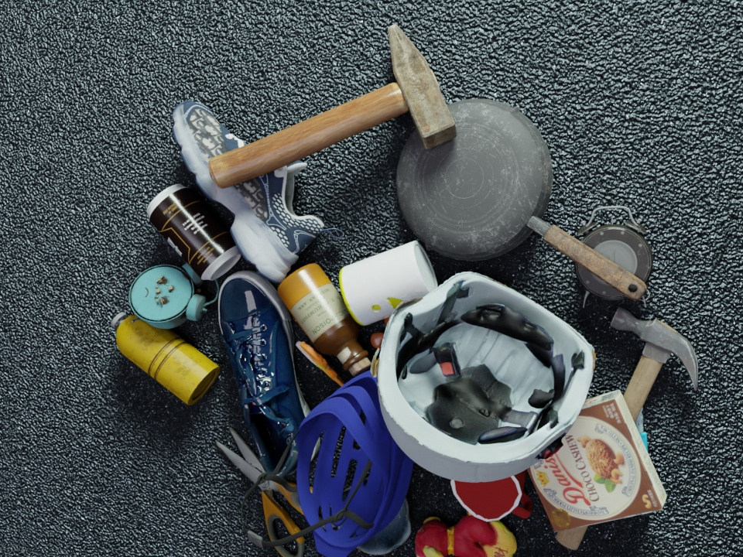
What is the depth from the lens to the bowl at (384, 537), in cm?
99.1
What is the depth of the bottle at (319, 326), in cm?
94.5
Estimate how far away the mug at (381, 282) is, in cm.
91.8
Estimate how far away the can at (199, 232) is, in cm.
98.3
